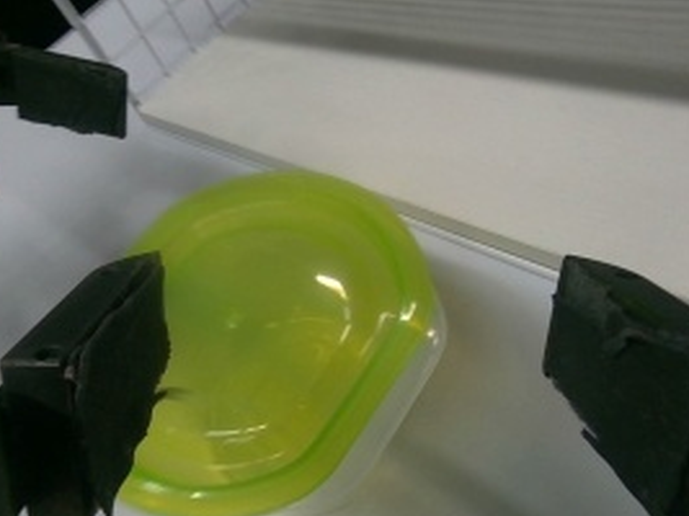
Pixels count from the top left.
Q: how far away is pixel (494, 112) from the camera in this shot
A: ~24 cm
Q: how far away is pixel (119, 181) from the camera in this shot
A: ~32 cm
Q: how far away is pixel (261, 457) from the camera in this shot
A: ~12 cm
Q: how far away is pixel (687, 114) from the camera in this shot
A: ~21 cm
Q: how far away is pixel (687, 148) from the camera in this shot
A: ~20 cm
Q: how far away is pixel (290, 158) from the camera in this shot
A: ~26 cm
